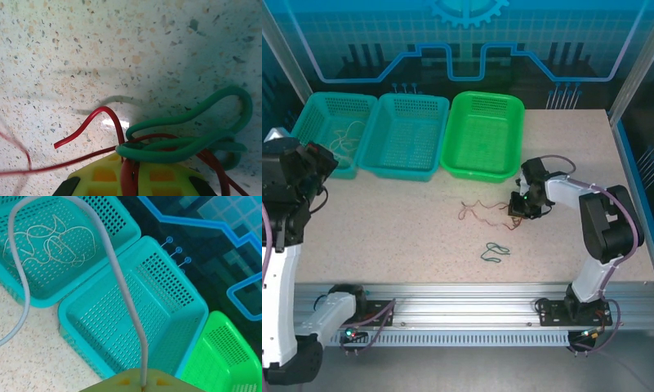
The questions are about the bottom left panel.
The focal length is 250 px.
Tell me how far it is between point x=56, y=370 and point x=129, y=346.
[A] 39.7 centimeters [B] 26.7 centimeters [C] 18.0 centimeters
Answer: C
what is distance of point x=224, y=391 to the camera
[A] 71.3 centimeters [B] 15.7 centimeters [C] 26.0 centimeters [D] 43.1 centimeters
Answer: A
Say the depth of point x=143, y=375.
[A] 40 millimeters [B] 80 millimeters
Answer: B
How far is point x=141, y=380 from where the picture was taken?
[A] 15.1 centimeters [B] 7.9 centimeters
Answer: B
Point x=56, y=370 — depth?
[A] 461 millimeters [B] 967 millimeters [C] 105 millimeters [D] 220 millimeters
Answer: A
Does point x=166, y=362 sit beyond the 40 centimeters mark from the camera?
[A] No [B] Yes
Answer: B
